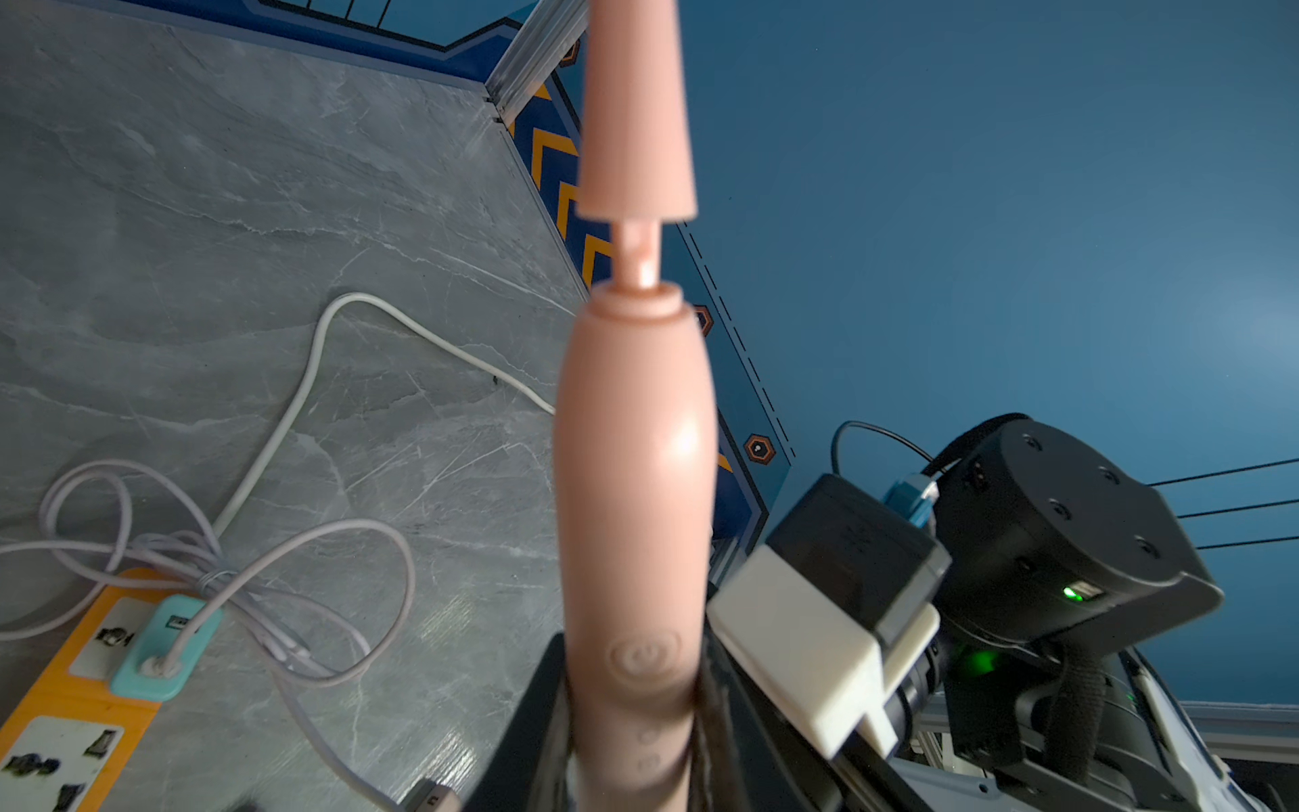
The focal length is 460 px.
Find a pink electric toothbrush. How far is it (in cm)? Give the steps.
Location: (633, 703)
Endpoints: (557, 406), (714, 406)
Apparent size = 714 - 557 = 157 px
Actual size: about 2.1 cm
Depth = focal length * actual size / apparent size = 460 * 2.1 / 157 = 6.2 cm
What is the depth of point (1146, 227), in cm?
40.1
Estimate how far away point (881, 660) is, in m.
0.099
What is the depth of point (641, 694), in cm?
6.7
